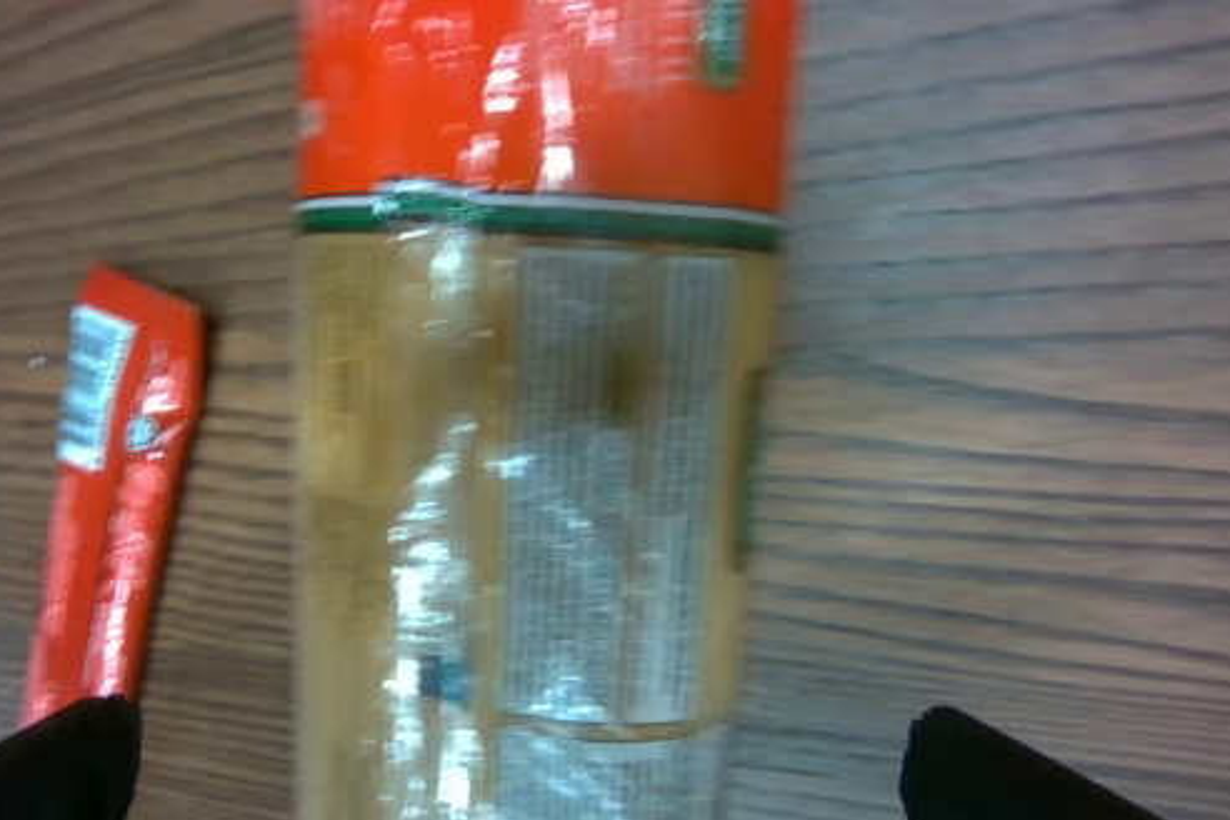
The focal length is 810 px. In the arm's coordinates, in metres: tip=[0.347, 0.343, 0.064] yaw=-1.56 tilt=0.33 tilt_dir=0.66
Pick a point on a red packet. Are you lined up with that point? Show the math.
Red packet: at (136, 361)
Spot straight below the gripper: (567, 629)
Error right in the picture ≈ -0.096 m
Error up in the picture ≈ 0.039 m
Picture right, in the arm's axes = (cos(yaw), sin(yaw)) = (cos(-1.56), sin(-1.56)) = (0.011, -1.000)
Picture up, in the arm's axes = (-sin(yaw), cos(yaw)) = (1.000, 0.011)
Move = error right · picture right + error up · picture up = -0.096 · (0.011, -1.000) + 0.039 · (1.000, 0.011) = (0.038, 0.096) m
New position = tip + move = (0.347, 0.343) + (0.038, 0.096) = (0.385, 0.439) m
Length of the move = √(0.038² + 0.096²) = 0.103 m
Lined up (within 0.02 m)? 0.103 ≥ 0.02, so no
